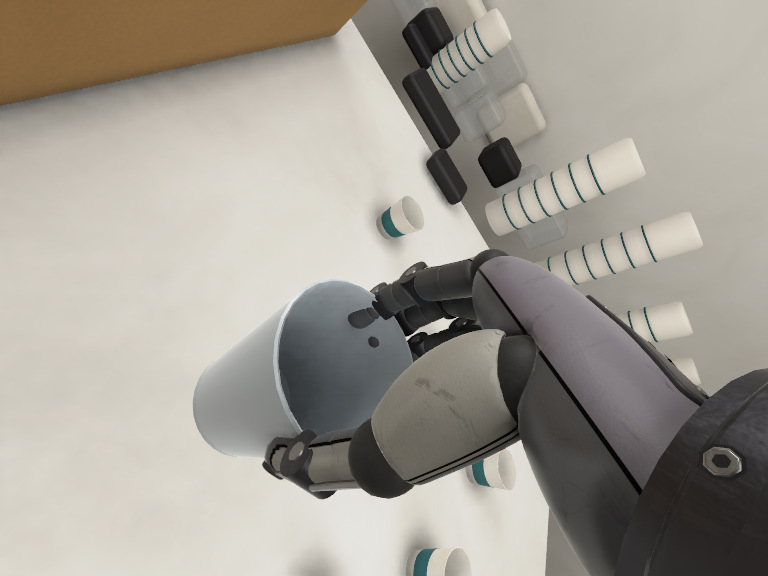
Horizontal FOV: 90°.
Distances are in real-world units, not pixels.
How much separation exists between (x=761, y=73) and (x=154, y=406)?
1663 millimetres

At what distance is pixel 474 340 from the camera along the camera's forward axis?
82 mm

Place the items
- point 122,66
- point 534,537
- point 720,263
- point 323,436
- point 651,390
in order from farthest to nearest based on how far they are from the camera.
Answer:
point 720,263 → point 534,537 → point 122,66 → point 323,436 → point 651,390

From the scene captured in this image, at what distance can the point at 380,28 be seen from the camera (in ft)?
4.601

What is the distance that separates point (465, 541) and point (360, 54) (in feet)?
3.490

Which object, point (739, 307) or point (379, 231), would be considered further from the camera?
point (739, 307)

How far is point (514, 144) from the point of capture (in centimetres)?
144.0

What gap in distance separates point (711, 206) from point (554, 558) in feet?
5.630

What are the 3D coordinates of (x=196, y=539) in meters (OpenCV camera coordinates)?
(-0.186, 0.249, 0.383)

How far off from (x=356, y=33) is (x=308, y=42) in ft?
0.742

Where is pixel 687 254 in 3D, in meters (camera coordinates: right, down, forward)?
(1.143, -0.126, 1.456)

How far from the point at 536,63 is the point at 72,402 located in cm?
149.4

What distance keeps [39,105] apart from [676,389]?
556 mm

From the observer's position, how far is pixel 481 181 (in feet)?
5.212

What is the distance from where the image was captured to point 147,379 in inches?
15.46

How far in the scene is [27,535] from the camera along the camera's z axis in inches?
11.82

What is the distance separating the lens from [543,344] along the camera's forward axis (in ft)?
0.247

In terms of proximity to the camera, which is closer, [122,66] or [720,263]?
[122,66]

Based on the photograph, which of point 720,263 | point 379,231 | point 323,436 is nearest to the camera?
point 323,436

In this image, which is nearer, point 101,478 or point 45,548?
point 45,548

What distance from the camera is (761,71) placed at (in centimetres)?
110.3

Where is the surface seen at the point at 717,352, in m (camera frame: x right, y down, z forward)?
(1.410, 0.273, 1.635)

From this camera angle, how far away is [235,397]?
0.457ft
